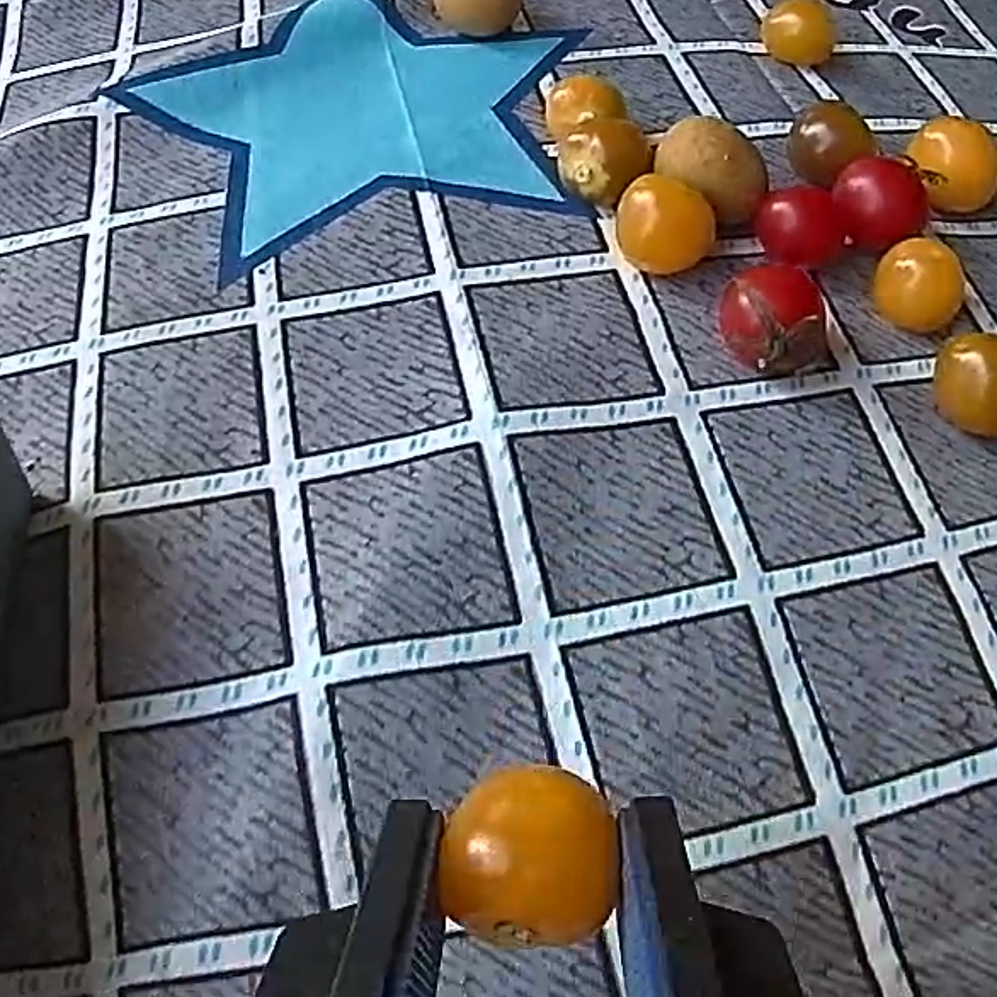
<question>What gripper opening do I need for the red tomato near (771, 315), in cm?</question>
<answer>2.1 centimeters</answer>
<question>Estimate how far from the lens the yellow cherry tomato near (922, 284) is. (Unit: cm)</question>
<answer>20.9 centimeters</answer>
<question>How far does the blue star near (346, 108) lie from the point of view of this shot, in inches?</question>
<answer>10.0 inches</answer>
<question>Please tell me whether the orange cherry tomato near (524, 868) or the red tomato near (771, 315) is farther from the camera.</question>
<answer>the red tomato</answer>
